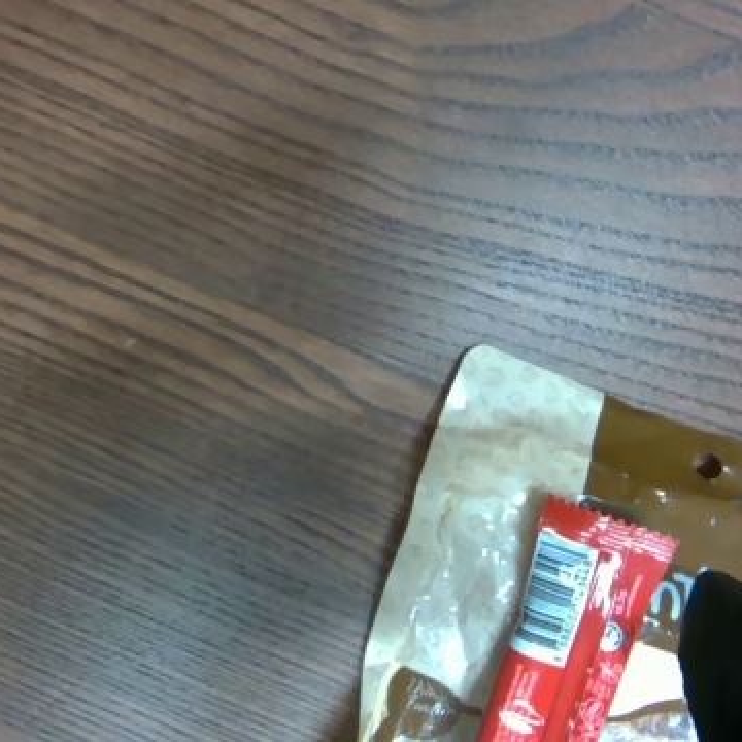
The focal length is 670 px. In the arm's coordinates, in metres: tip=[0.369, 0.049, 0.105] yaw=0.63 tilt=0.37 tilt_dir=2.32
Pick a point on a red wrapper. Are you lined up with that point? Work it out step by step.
Red wrapper: pixel (598, 555)
Going straight down, the gripper lands at: (334, 449)
Error right in the image ≈ 0.069 m
Error up in the image ≈ -0.021 m
Image right, in the arm's axes = (cos(yaw), sin(yaw)) = (cos(0.63), sin(0.63)) = (0.808, 0.589)
Image up, in the arm's axes = (-sin(yaw), cos(yaw)) = (-0.589, 0.808)
Move = error right × image right + error up × image up = 0.069 × (0.808, 0.589) + (-0.021) × (-0.589, 0.808) = (0.068, 0.024) m
New position = tip + move = (0.369, 0.049) + (0.068, 0.024) = (0.437, 0.073) m
Distance to move = √(0.068² + 0.024²) = 0.072 m
Lined up (within 0.02 m)? 0.072 ≥ 0.02, so no
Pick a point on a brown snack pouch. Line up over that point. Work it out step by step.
Brown snack pouch: pixel (538, 440)
Going straight down, the gripper lands at: (334, 449)
Error right in the image ≈ 0.059 m
Error up in the image ≈ 0.005 m
Image right, in the arm's axes = (cos(yaw), sin(yaw)) = (cos(0.63), sin(0.63)) = (0.808, 0.589)
Image up, in the arm's axes = (-sin(yaw), cos(yaw)) = (-0.589, 0.808)
Move = error right × image right + error up × image up = 0.059 × (0.808, 0.589) + 0.005 × (-0.589, 0.808) = (0.045, 0.039) m
New position = tip + move = (0.369, 0.049) + (0.045, 0.039) = (0.414, 0.088) m
Distance to move = √(0.045² + 0.039²) = 0.060 m
Lined up to begin with (within 0.02 m)? 0.060 ≥ 0.02, so no
